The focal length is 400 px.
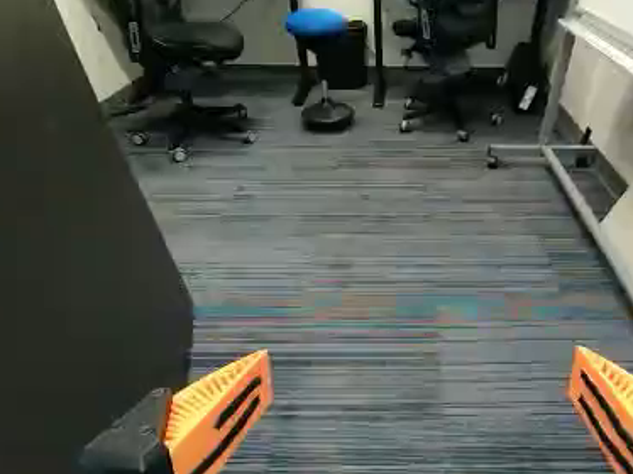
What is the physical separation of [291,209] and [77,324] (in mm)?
1243

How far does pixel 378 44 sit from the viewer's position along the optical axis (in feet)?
9.501

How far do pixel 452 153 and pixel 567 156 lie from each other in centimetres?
60.2

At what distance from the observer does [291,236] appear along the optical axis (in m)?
1.704

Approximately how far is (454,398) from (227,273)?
93.2cm

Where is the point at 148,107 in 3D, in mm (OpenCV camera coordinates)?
(-1049, -830, 3003)

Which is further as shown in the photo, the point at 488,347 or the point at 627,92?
the point at 627,92

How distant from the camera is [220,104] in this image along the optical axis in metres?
3.026

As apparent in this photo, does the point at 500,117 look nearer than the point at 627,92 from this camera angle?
No

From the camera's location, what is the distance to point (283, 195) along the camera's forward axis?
1.972 metres

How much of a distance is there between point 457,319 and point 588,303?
0.461m

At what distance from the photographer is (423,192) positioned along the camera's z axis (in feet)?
6.104

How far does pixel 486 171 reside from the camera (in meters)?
1.949

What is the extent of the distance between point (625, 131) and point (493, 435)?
150.1cm

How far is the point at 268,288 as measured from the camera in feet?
4.841

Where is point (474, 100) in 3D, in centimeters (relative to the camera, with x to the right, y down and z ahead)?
(111.2, -97.5, 275.4)

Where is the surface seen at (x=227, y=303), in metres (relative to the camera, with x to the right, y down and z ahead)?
(-0.288, 0.227, 1.442)

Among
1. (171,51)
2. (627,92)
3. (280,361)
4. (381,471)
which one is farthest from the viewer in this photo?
(171,51)

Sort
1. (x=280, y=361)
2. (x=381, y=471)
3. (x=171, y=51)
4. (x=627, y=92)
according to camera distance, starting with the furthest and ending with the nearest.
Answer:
(x=171, y=51), (x=627, y=92), (x=280, y=361), (x=381, y=471)

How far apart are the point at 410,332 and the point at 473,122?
68.94 inches

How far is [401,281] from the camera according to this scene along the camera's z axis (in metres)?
1.405

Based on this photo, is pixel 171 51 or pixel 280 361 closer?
pixel 280 361

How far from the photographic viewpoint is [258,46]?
3322mm
